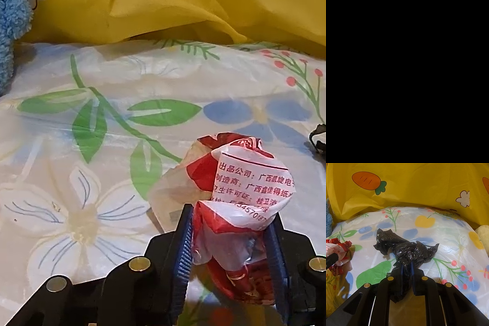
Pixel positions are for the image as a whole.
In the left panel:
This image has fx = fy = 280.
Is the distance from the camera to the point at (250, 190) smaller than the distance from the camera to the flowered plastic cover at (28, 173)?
Yes
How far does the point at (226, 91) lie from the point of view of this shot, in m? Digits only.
0.243
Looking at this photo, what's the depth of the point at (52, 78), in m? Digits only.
0.234
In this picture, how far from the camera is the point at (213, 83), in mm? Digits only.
246
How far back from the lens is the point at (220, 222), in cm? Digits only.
9.9
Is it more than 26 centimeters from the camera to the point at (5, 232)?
No
